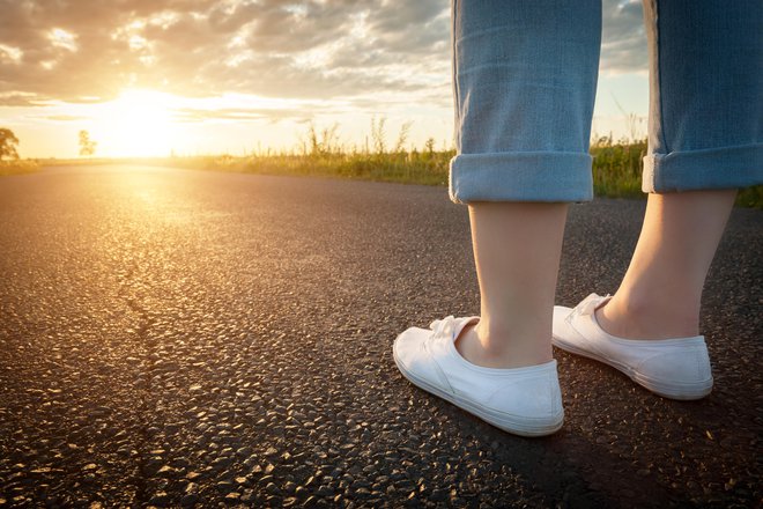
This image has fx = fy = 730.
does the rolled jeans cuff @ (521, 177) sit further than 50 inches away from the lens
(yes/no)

no

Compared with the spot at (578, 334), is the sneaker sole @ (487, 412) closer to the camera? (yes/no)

yes

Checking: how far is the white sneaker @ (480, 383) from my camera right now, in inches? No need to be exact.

That's 31 inches.

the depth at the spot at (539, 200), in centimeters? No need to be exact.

That's 70 centimeters.

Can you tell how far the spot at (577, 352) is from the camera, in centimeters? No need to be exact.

Approximately 95 centimeters.

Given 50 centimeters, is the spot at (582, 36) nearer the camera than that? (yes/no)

no

